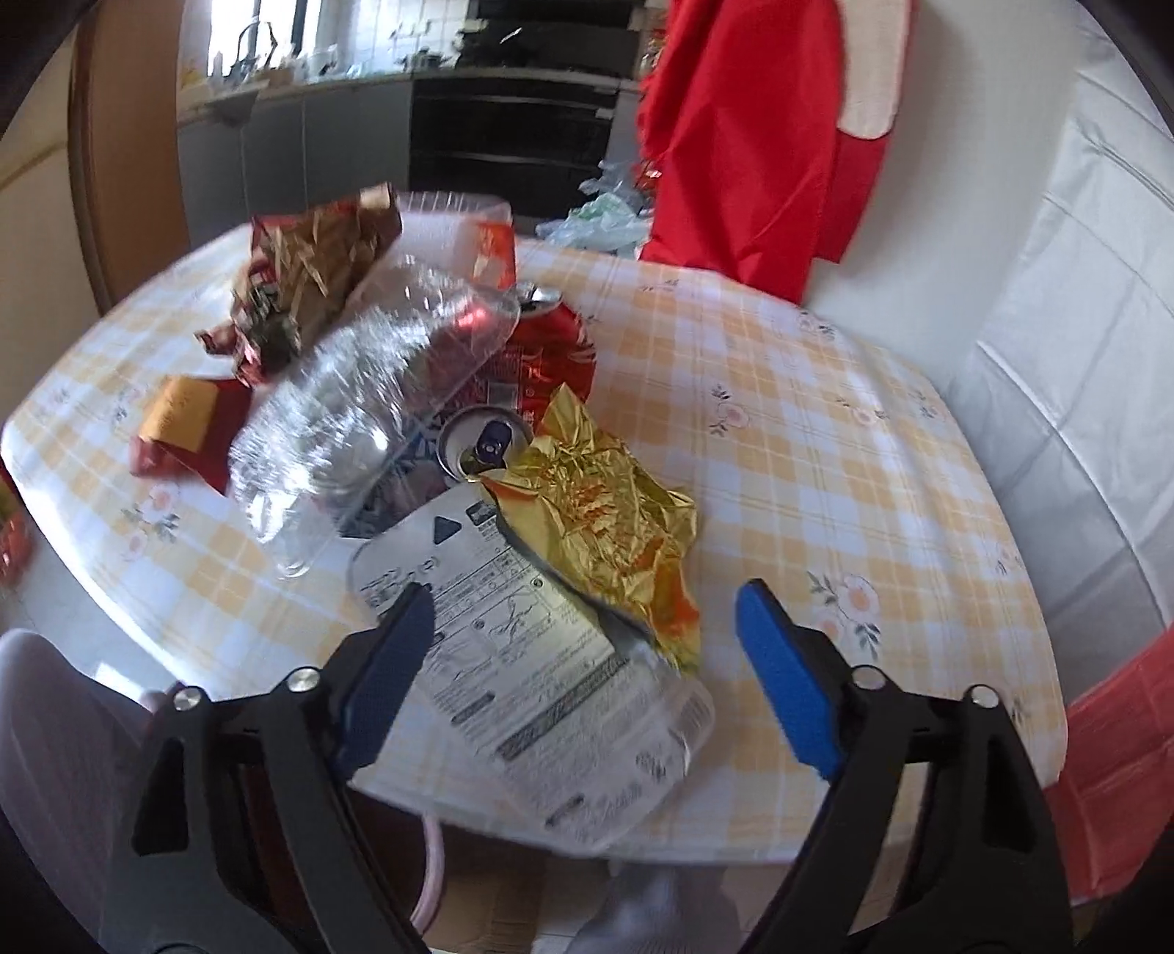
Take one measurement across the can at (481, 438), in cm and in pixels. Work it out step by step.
Actual size ≈ 5.1 cm
Edge pixels: (438, 457), (523, 420)
Size in pixels = √((523 − 438)² + (457 − 420)²) = 93 px
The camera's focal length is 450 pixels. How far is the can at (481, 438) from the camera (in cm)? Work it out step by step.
Distance = focal length × actual size / size in pixels = 450 × 5.1 / 93 = 24.7 cm
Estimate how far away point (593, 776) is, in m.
0.15
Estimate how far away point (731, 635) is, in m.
0.23
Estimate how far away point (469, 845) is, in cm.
14.1
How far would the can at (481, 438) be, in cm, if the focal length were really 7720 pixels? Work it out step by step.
Distance = focal length × actual size / size in pixels = 7720 × 5.1 / 93 = 423.4 cm
